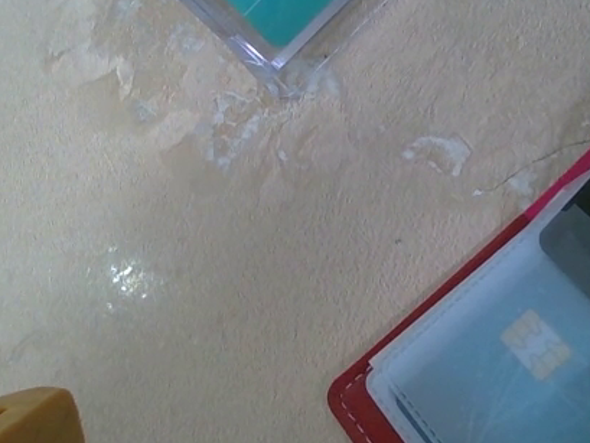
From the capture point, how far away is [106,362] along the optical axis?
0.16 m

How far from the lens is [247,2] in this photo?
13.3 cm

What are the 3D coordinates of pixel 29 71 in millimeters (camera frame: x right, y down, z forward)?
(-90, -51, 197)

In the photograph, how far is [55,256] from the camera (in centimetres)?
17.4

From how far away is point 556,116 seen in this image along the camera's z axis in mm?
115

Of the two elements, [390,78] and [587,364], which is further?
[390,78]

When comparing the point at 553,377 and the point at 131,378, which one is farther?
the point at 131,378

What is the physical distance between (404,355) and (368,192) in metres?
0.04

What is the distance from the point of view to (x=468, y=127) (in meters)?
0.12

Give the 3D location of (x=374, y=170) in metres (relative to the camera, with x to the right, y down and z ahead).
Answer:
(0.019, -0.012, 0.133)

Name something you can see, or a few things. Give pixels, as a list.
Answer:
- clear case [204,9]

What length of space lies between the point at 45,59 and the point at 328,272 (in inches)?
5.07

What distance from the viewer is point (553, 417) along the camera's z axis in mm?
98

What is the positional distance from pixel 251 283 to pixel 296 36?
0.06 meters

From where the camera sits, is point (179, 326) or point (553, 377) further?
point (179, 326)

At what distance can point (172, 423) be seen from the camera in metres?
0.14

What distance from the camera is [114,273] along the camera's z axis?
162 millimetres

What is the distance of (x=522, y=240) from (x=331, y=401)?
55 mm
